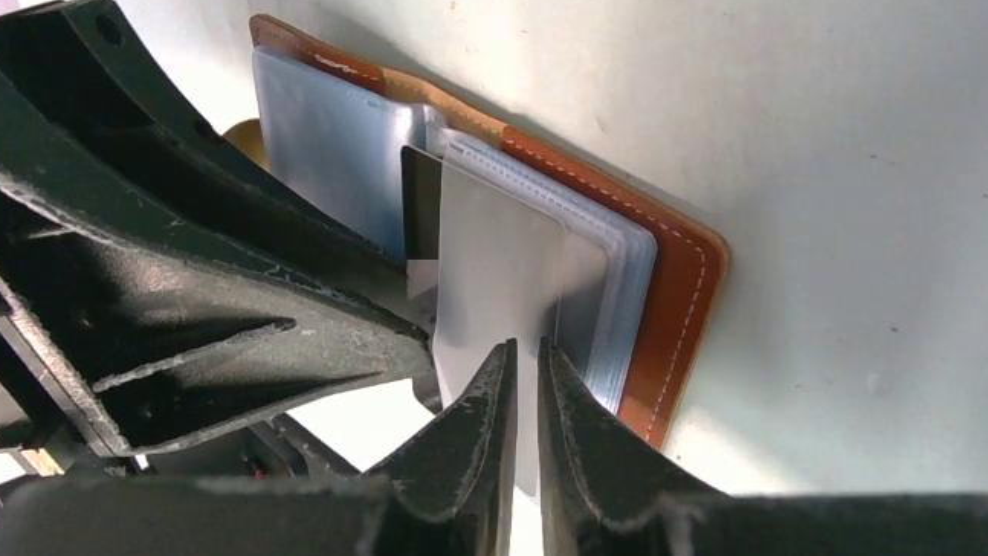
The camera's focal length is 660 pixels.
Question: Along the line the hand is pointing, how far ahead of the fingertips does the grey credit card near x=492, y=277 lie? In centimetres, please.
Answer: I'd say 1.9 cm.

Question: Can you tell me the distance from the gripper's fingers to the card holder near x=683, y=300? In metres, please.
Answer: roughly 0.041 m

